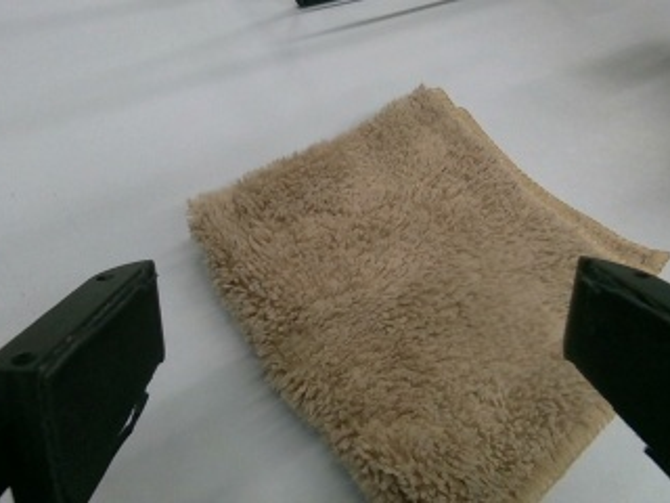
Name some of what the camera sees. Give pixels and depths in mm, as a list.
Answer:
- towel (417, 304): 144 mm

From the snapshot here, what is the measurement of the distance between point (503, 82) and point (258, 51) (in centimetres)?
12.7

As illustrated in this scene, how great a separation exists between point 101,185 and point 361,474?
0.132 metres

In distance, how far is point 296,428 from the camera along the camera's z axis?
5.19 inches

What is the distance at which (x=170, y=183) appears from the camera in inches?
6.67

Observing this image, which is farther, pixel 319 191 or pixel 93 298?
pixel 319 191

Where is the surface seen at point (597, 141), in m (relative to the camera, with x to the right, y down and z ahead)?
(0.129, -0.054, 0.228)

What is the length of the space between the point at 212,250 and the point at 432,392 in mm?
80

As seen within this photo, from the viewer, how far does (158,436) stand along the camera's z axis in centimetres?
12.3

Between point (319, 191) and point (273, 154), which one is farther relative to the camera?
point (273, 154)

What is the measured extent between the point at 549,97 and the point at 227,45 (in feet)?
0.548

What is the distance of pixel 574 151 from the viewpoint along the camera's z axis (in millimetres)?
221

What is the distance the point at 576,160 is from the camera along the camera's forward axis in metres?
0.218

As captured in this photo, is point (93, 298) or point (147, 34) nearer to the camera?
point (93, 298)

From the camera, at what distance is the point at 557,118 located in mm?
233

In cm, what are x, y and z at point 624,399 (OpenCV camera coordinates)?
(5.0, 2.6, 8.1)

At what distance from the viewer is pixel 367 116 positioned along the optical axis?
0.208 m

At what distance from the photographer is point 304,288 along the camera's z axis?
142 mm
